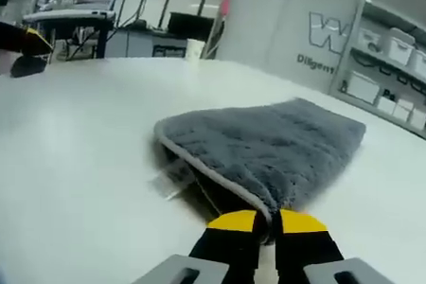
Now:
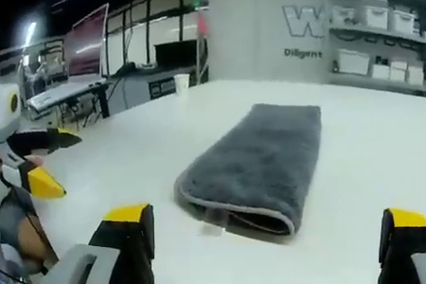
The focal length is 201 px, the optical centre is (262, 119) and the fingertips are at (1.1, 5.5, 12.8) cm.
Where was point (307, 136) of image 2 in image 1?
[337, 143]
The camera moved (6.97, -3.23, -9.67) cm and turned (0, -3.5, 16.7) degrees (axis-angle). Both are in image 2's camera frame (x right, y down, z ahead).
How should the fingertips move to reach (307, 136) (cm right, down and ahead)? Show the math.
In image 1: (337, 143)
Lens distortion: too large to triangulate
Depth by eye ≈ 35.8 cm
Right of the camera ≈ 8.2 cm
Down from the camera ≈ 3.2 cm
From the fingertips = (right, down, depth) − fingertips = (8.2, 3.2, 35.8) − (1.1, 5.5, 12.8) = (7.1, -2.3, 23.0) cm
Would the fingertips close on that exact spot? no
